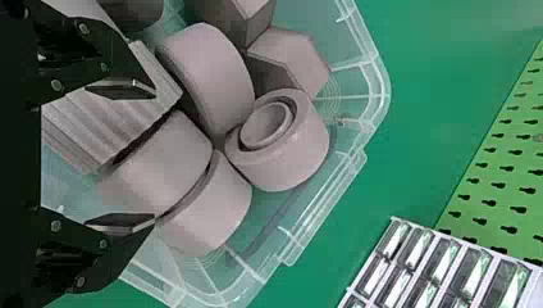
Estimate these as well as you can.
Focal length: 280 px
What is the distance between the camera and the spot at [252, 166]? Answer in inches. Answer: 9.7in
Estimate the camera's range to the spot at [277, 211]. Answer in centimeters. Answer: 26.9cm
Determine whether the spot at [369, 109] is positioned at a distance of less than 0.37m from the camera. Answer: yes
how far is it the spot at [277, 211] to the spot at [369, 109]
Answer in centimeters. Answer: 13.9cm
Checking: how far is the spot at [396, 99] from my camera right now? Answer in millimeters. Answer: 515mm
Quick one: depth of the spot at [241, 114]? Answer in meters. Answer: 0.256m
